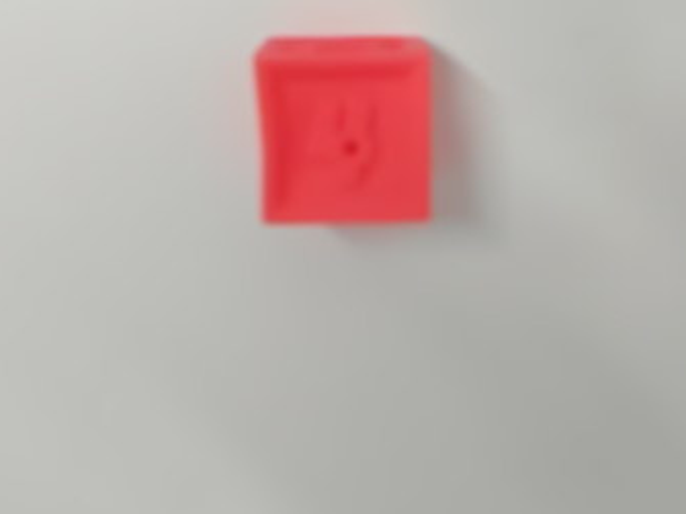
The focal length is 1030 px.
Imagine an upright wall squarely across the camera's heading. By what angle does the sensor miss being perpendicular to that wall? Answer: Around 18°
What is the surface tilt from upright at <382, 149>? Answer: Around 85°
